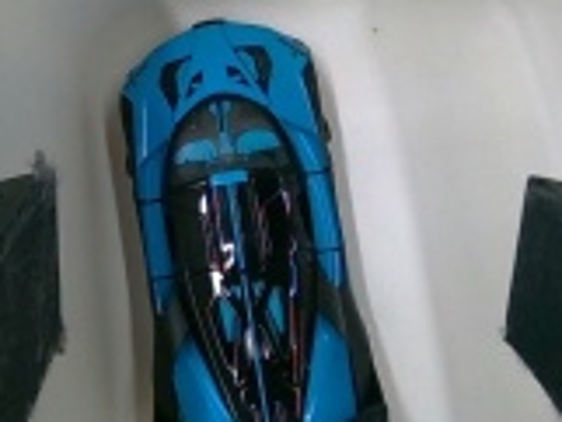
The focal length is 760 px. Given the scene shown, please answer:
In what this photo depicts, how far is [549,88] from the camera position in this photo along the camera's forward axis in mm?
277

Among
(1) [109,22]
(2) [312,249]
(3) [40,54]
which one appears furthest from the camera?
(1) [109,22]

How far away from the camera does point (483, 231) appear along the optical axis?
0.878 ft

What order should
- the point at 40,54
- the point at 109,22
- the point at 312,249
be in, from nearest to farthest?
1. the point at 40,54
2. the point at 312,249
3. the point at 109,22

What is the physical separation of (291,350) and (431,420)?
0.06 metres

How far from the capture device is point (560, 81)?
10.93 inches

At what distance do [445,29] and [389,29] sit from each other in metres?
0.02

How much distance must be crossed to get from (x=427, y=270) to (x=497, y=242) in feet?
0.08

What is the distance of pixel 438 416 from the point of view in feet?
0.84

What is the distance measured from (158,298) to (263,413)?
0.157ft

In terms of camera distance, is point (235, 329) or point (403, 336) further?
point (403, 336)

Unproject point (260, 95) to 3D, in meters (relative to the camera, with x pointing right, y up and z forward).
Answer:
(-0.007, 0.037, 0.242)

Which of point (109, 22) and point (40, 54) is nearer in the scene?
point (40, 54)

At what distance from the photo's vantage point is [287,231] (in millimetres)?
229

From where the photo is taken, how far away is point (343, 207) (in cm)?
26.9

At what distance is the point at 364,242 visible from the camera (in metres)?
0.27

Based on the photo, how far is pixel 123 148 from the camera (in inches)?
10.47

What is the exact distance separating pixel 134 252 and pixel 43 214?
17.3cm

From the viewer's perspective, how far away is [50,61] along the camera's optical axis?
8.58 inches

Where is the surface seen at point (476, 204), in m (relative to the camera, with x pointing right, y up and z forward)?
(0.067, 0.003, 0.270)

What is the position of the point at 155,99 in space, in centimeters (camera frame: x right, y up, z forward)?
(-4.2, 3.7, 24.6)

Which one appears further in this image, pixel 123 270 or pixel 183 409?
pixel 123 270

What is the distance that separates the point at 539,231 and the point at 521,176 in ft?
0.59
